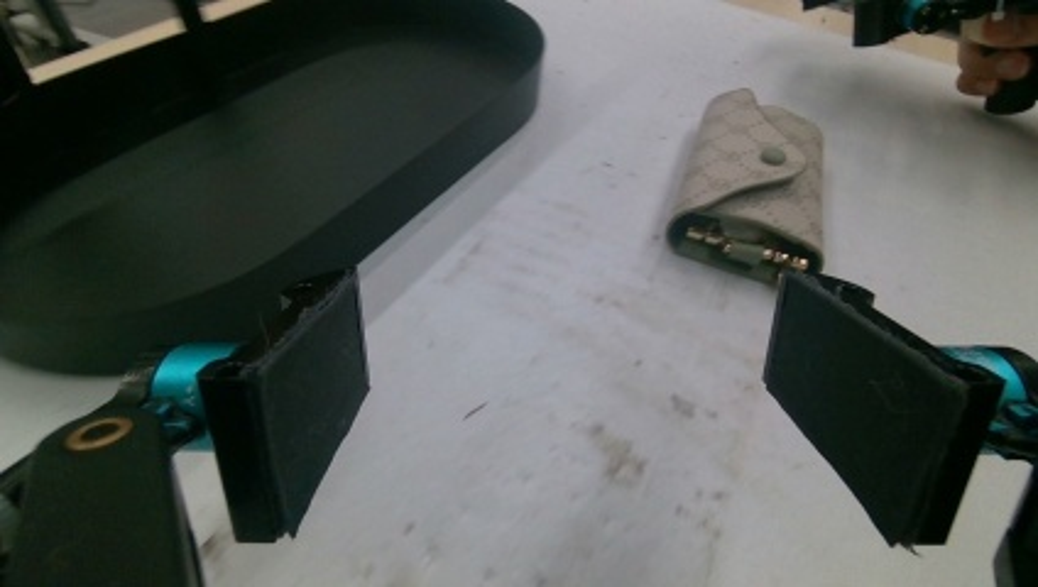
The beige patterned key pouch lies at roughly 213 mm from the camera.
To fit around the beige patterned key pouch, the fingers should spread 57 mm.
